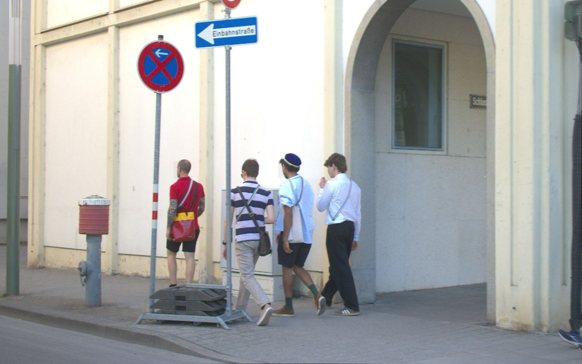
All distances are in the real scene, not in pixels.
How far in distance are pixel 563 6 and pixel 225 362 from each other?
15.6ft

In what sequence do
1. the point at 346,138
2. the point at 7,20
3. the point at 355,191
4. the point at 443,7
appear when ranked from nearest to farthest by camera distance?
the point at 355,191, the point at 346,138, the point at 443,7, the point at 7,20

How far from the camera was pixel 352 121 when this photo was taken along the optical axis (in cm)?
1267

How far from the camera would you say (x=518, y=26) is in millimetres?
10521

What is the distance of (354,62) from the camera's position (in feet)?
41.7

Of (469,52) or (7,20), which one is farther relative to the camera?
(7,20)

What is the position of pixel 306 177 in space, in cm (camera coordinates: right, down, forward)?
(20, -1, 1155)

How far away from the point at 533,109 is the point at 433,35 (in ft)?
13.0

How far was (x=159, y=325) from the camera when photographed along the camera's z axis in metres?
11.4

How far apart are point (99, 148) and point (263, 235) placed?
7.36 metres

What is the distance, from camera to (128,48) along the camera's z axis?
17.1 meters

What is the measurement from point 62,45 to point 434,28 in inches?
313

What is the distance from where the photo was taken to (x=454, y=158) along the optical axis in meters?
14.3

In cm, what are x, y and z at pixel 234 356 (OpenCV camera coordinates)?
(-52, 168, 986)

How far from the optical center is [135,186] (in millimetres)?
16903

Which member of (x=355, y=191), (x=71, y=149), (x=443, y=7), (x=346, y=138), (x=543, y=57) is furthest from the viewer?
(x=71, y=149)

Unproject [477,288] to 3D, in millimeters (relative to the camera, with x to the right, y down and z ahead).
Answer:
(2569, 1495, 14138)

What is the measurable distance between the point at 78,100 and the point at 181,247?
589 cm

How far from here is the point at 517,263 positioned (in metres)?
10.5

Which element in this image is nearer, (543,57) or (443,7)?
(543,57)

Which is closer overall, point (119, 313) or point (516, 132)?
point (516, 132)

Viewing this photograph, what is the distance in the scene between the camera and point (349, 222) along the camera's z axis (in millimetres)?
11752

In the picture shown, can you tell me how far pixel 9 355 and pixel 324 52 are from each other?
5.55m
